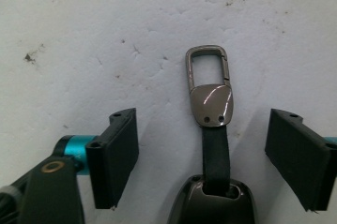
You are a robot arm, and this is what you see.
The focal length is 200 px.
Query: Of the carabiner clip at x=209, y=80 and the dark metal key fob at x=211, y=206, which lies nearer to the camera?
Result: the dark metal key fob
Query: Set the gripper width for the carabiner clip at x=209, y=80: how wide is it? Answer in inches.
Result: 0.8 in
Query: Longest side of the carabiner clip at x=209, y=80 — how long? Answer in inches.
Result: 1.7 in
